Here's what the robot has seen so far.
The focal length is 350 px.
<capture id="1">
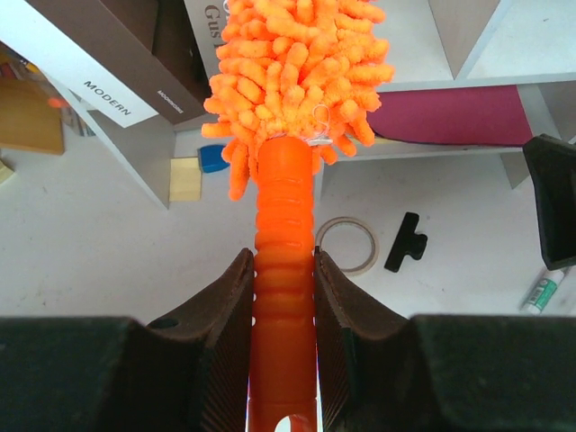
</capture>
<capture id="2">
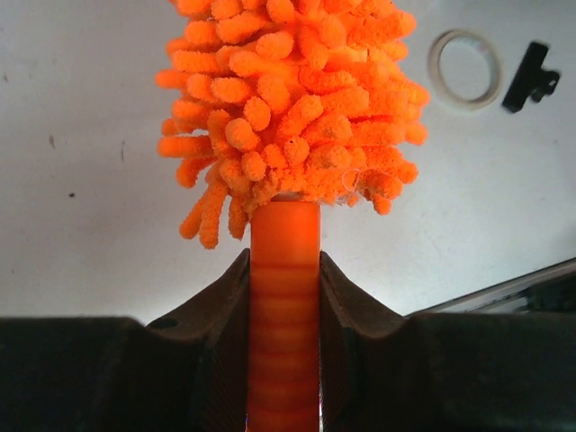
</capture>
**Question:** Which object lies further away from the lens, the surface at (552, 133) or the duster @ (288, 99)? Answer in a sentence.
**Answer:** Between the surface at (552, 133) and the duster @ (288, 99), the one lying at greater depth is the surface at (552, 133).

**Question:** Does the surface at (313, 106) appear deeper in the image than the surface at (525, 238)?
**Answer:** No

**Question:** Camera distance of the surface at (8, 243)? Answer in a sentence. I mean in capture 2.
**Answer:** The distance between the lens and the surface at (8, 243) is 28.3 centimeters.

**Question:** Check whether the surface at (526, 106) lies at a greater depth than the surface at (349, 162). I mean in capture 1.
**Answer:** No

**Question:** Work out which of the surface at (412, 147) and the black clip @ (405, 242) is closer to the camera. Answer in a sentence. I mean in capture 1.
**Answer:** Of the surface at (412, 147) and the black clip @ (405, 242), nearest the camera position is the surface at (412, 147).

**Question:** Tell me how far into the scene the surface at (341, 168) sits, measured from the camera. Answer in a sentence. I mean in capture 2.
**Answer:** The z-distance from the camera to the surface at (341, 168) is 11.2 centimeters.

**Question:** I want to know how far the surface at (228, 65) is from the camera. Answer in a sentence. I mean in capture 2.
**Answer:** As far as I can tell, the surface at (228, 65) is 10.9 centimeters from the camera.

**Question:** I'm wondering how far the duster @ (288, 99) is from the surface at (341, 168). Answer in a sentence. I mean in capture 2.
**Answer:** The straight-line distance between the surface at (341, 168) and the duster @ (288, 99) is 2.7 centimeters.

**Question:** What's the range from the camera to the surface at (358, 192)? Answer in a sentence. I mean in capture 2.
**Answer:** The camera's distance to the surface at (358, 192) comes out to 12.0 centimeters.

